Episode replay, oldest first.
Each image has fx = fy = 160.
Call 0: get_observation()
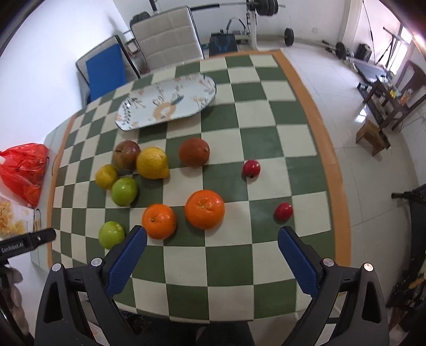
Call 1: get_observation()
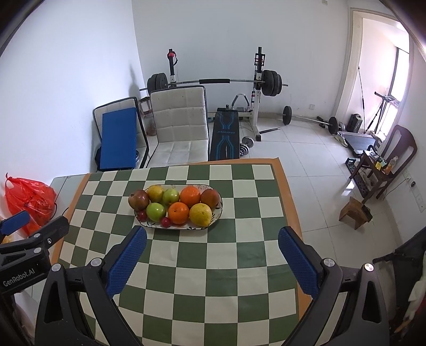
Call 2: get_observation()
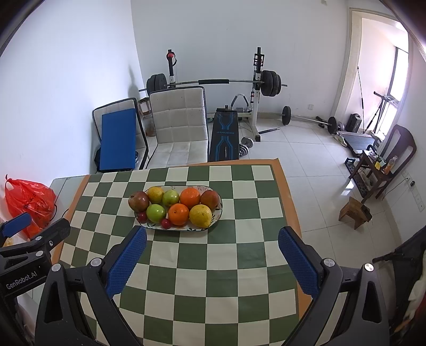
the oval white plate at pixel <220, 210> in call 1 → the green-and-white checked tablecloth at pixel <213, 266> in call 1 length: 16 cm
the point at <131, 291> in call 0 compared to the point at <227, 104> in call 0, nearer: the point at <131, 291> in call 0
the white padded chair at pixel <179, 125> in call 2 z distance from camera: 115 cm
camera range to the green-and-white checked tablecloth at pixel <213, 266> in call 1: 39 cm
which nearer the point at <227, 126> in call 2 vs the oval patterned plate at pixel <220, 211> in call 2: the oval patterned plate at pixel <220, 211> in call 2
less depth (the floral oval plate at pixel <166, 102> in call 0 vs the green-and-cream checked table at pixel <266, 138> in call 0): the green-and-cream checked table
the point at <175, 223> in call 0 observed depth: 27 cm
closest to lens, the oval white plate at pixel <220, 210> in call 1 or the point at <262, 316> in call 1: the point at <262, 316> in call 1
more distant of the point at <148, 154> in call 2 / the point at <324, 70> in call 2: the point at <324, 70> in call 2
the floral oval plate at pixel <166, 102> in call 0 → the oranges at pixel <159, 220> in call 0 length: 30 cm
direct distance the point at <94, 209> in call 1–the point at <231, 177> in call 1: 54 cm
